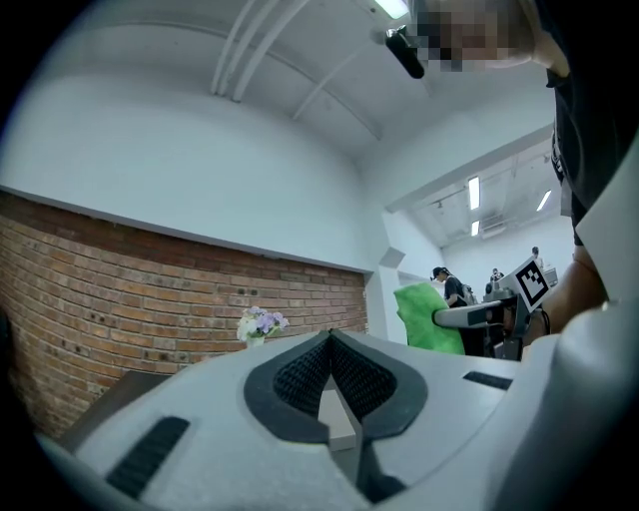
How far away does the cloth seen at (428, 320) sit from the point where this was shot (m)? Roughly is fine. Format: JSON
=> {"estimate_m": 0.20}
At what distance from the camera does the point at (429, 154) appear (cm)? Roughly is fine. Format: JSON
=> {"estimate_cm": 118}
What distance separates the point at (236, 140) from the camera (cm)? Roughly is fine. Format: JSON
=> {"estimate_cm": 83}
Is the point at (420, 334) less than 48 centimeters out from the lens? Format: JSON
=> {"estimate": true}
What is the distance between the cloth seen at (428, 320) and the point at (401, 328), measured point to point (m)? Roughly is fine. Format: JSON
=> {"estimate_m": 1.45}
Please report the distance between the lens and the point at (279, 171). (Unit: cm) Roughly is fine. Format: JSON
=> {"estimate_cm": 101}
